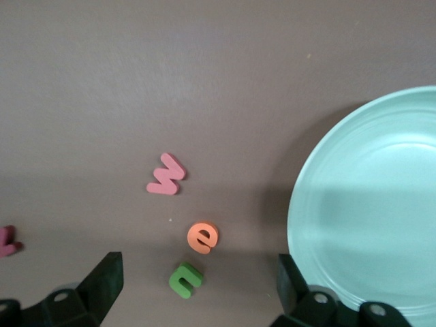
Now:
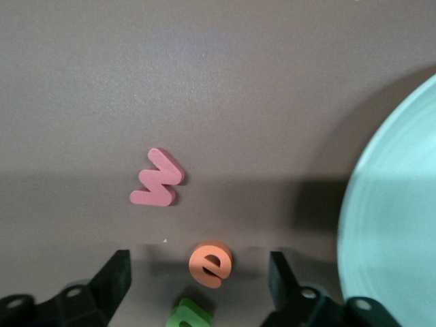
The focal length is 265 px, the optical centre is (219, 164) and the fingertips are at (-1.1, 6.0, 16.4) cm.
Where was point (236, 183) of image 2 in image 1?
[223, 180]
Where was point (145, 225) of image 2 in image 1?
[156, 208]
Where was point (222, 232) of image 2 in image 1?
[212, 214]
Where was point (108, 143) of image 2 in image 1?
[131, 148]
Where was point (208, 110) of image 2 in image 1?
[204, 126]
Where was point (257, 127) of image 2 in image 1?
[238, 140]
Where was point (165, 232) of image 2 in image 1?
[170, 213]
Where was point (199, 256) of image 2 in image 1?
[194, 231]
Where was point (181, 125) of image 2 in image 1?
[184, 137]
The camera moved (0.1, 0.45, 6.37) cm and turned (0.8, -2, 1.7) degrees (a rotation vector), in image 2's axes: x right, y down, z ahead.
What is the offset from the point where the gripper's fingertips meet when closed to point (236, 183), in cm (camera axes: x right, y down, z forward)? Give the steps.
Same point in image 1: (223, 180)
Lens distortion: small
With the camera's turn undone = (223, 180) rotated by (-0.8, 2, -1.7) degrees = (233, 183)
Disparity in x = 233 - 236 = -3 px, too small to triangulate
Depth ≈ 15.7 cm
Right of the camera = (x - centre x) · depth / focal length = (236 - 219) · 15.7 / 265 = 1.0 cm
Down from the camera = (y - centre y) · depth / focal length = (183 - 164) · 15.7 / 265 = 1.1 cm
From the fingertips = (right, down, depth) - fingertips = (1.0, 1.1, 15.7) - (-1.1, 6.0, 16.4) = (2.1, -4.9, -0.7) cm
Between the fingers? no
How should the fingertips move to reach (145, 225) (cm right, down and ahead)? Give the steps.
Same point in image 1: (156, 208)
Lens distortion: small
With the camera's turn undone = (156, 208) rotated by (-0.8, 2, -1.7) degrees = (167, 213)
Disparity in x = 167 - 145 = 22 px
Pixels from centre = 167 - 219 = -52 px
Depth = (focal length · move right - pixels from centre · move ahead) / disparity = (265 · 0.1 - (-52) · 6.37) / 22 = (26.5 - (-331.24)) / 22 = 357.74 / 22 = 16.3 cm
Right of the camera = (x - centre x) · depth / focal length = (145 - 219) · 16.3 / 265 = -4.6 cm
Down from the camera = (y - centre y) · depth / focal length = (225 - 164) · 16.3 / 265 = 3.8 cm
From the fingertips = (right, down, depth) - fingertips = (-4.6, 3.8, 16.3) - (-1.1, 6.0, 16.4) = (-3.5, -2.2, -0.1) cm
Between the fingers? no
